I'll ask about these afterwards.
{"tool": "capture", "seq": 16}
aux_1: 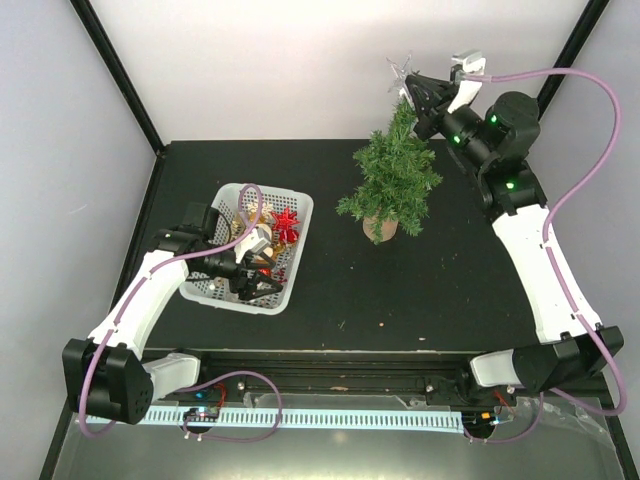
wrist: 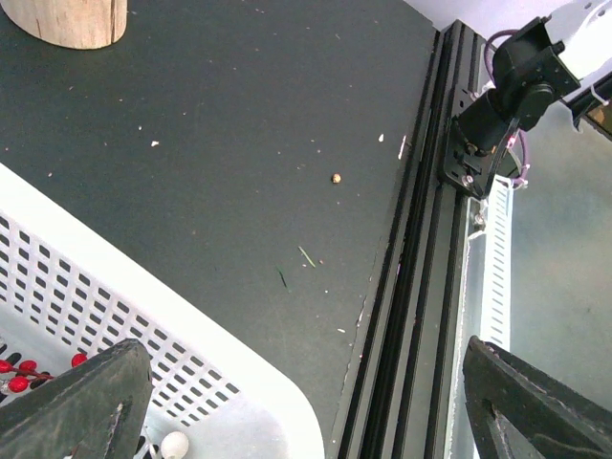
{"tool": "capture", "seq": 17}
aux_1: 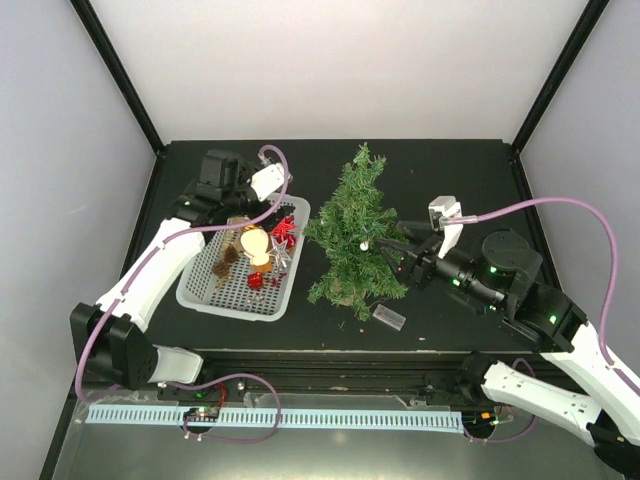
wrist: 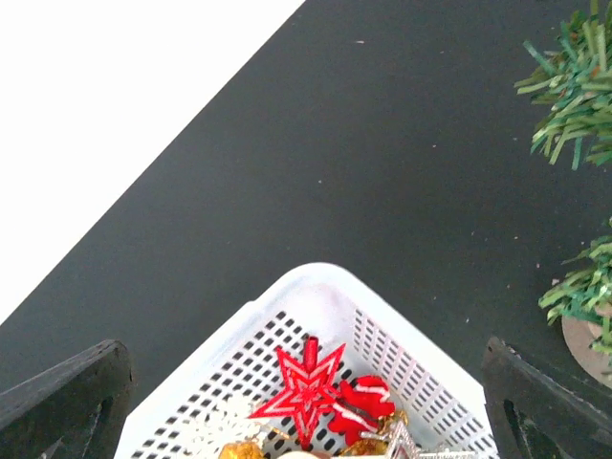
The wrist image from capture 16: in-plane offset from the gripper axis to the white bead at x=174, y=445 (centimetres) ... left 7.9, then down 13.4
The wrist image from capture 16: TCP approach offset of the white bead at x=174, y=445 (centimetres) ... 6.9
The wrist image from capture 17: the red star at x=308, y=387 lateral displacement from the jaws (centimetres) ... left 0.2
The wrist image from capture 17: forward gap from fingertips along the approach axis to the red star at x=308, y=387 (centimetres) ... 14.2
